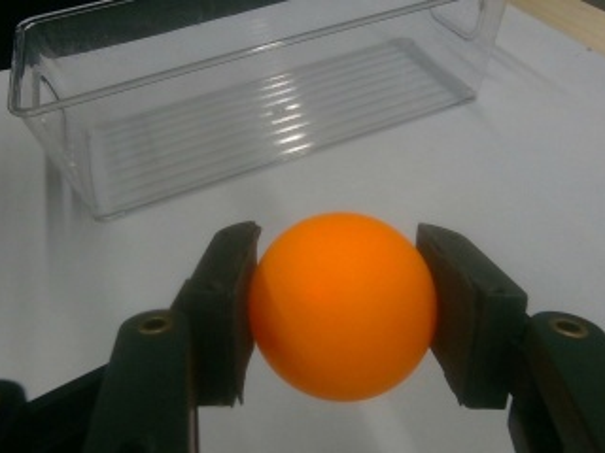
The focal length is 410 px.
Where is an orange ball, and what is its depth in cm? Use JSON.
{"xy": [341, 297], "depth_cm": 7.4}
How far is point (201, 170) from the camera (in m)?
0.245
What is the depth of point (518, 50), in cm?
30.4
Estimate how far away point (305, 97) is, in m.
0.283
